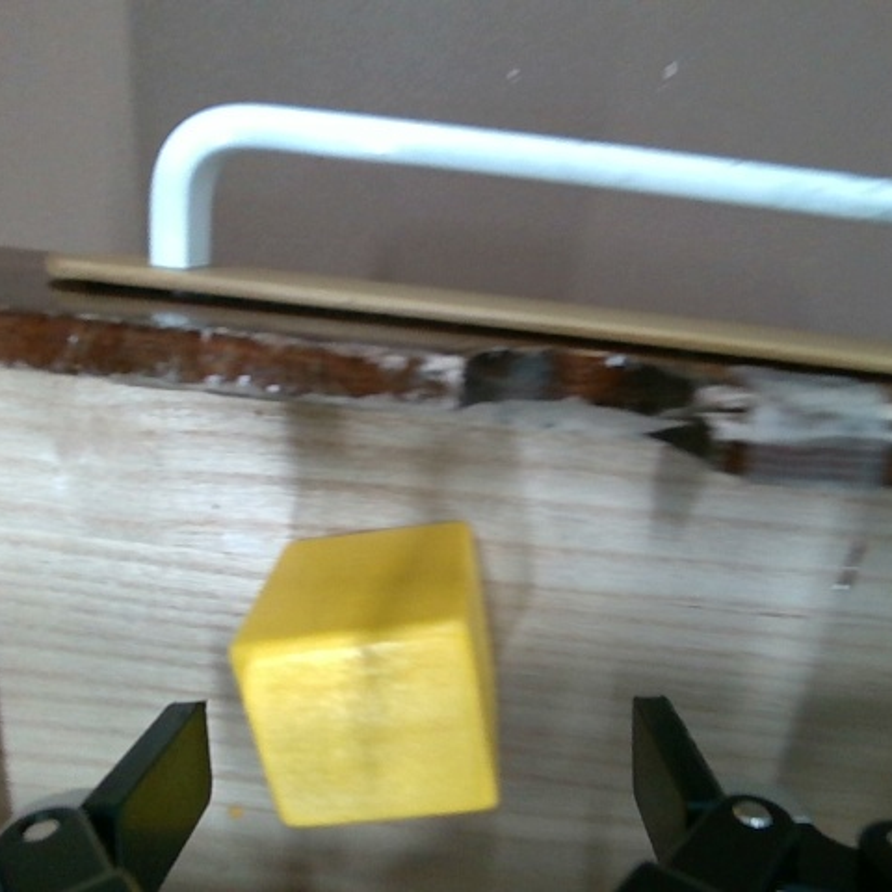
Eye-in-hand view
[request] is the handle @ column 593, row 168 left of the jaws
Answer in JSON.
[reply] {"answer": false}
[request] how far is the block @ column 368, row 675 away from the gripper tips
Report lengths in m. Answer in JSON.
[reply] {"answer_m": 0.027}
